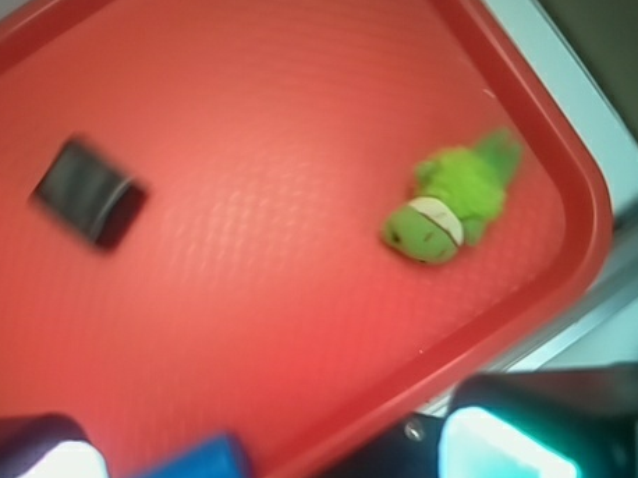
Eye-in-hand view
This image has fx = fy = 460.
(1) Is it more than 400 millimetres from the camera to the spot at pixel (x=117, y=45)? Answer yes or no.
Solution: no
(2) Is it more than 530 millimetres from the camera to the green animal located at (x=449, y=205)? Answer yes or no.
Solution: no
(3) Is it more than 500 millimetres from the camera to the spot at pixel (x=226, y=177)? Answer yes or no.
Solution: no
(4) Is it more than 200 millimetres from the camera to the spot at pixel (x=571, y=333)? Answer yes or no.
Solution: yes
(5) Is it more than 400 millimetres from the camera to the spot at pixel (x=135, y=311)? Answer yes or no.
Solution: no
